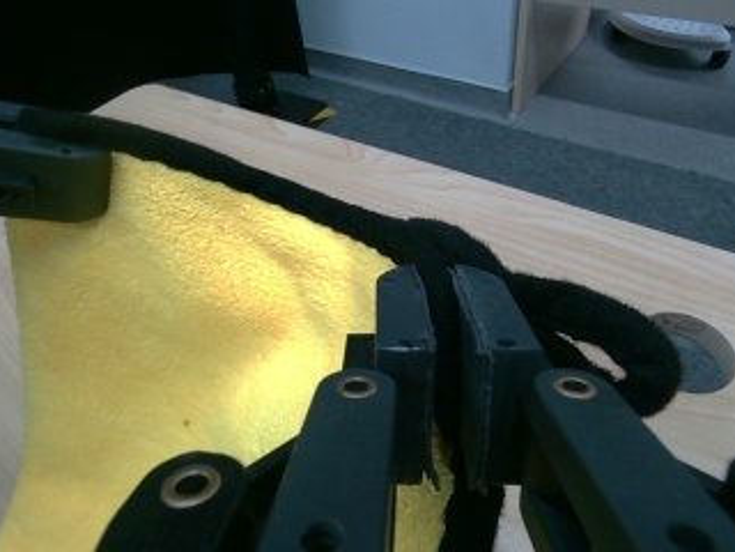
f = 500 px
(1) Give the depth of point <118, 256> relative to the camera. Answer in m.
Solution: 0.161 m
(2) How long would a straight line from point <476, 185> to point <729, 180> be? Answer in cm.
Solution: 112.9 cm
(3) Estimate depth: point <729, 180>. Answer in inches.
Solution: 45.2 in
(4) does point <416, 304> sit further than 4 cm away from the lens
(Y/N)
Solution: Y
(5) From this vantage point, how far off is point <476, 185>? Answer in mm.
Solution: 359 mm
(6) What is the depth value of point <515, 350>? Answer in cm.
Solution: 6.9 cm
